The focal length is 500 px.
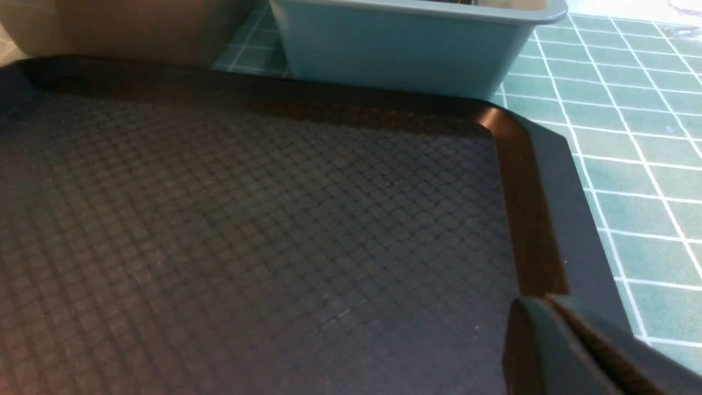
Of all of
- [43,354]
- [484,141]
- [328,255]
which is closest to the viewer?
[43,354]

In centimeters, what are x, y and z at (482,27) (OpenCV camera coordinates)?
(8.4, -12.4, 34.5)

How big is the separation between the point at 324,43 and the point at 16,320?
261 mm

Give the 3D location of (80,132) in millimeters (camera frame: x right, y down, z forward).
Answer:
(-198, -52, 353)

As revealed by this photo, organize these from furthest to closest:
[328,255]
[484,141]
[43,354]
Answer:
1. [484,141]
2. [328,255]
3. [43,354]

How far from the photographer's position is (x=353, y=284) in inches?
10.55

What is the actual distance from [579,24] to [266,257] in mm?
476

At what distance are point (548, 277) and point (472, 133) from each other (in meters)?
0.159

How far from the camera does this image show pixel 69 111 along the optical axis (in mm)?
370

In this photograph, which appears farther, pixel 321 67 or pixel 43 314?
pixel 321 67

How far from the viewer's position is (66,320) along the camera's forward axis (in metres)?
0.241

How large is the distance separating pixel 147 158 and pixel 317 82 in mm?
146

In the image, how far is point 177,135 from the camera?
0.358 meters

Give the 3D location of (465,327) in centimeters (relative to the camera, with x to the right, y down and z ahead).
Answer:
(5.2, 6.1, 25.1)

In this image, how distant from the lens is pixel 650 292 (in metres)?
0.283

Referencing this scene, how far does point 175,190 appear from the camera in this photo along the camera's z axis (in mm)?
315

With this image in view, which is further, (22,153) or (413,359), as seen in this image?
(22,153)

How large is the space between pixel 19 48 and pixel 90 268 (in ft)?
0.848

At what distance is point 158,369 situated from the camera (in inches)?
8.88

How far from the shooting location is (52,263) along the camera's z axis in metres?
0.267

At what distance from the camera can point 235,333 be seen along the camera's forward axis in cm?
24.1

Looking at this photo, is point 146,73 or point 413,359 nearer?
point 413,359
